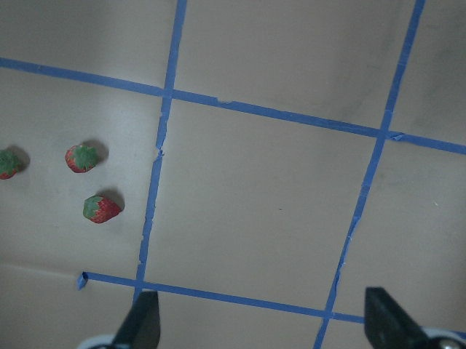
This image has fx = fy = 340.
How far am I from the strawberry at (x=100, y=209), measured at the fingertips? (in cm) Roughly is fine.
Looks like 26 cm.

